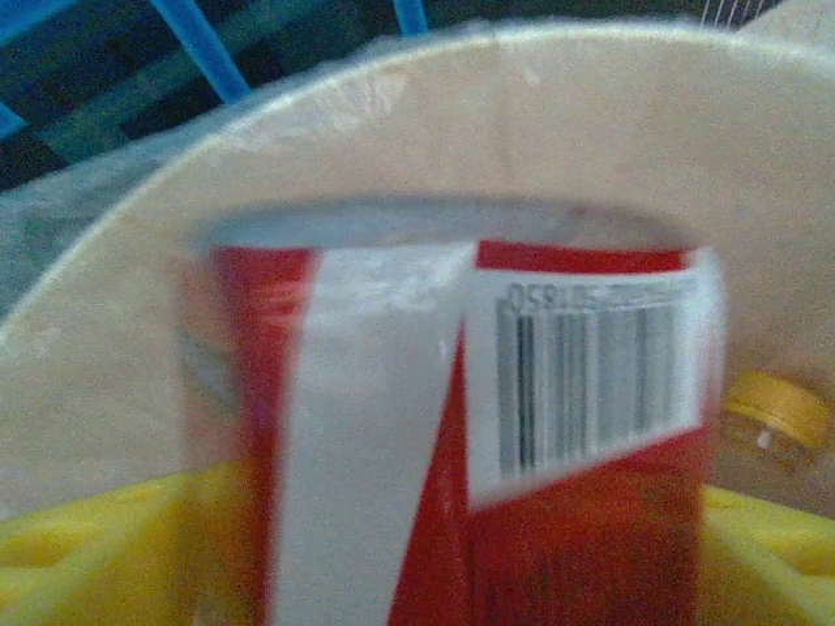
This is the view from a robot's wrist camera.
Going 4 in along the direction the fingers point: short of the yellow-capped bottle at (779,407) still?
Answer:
no
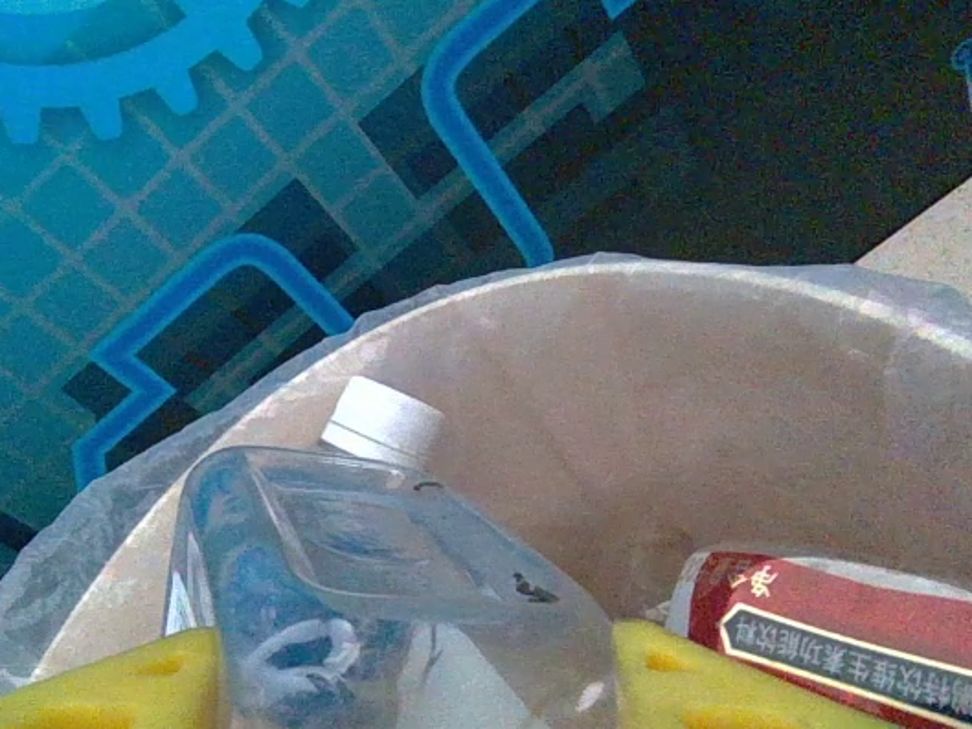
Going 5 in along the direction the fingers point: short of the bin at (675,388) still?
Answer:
no
